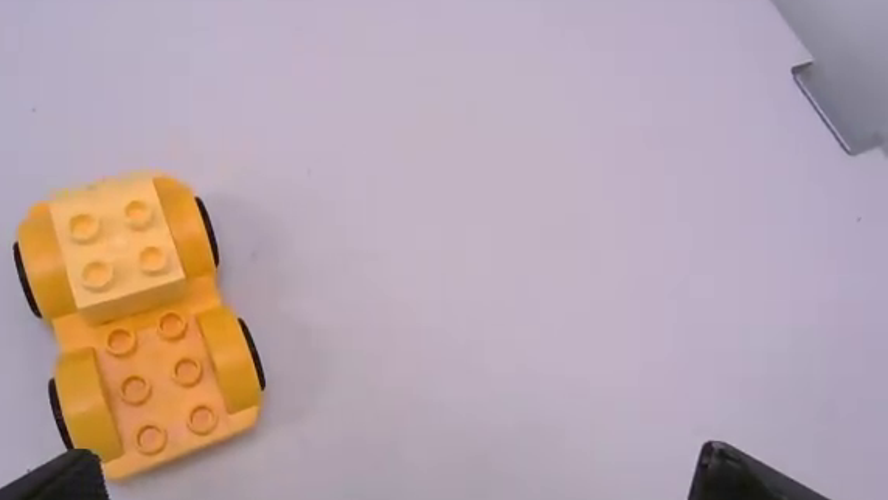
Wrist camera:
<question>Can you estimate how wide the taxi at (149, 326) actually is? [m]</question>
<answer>That'd be about 0.052 metres.</answer>
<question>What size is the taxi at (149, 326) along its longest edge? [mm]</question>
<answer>I'd put the taxi at (149, 326) at 89 millimetres.</answer>
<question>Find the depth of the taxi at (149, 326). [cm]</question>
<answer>Its depth is about 19.4 centimetres.</answer>
